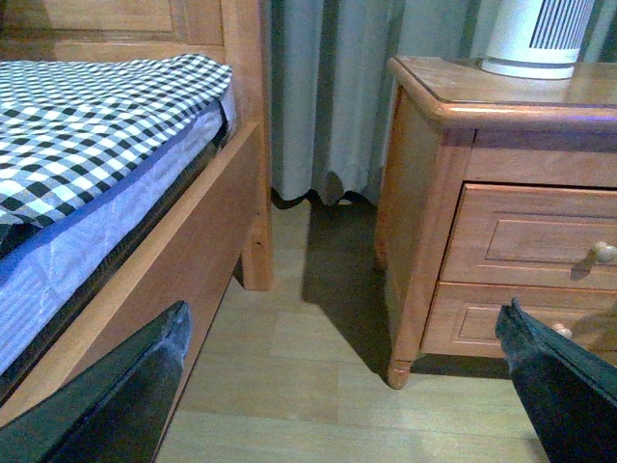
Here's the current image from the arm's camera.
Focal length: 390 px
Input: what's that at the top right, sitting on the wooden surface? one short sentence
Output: it's a white, round object with vertical slits around its side.
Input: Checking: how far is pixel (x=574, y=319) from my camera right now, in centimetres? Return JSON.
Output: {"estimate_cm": 54}
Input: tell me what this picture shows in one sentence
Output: a wooden bed with a checked cover stands on the left and a wooden cabinet with drawers on the right, with a curtain behind them and two dark gripper fingers in the lower corners.
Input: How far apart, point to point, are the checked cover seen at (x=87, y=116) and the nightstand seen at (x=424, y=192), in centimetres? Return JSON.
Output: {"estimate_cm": 37}
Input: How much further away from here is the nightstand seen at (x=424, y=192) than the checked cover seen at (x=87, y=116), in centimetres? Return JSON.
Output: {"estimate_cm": 13}
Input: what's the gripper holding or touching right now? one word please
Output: nothing
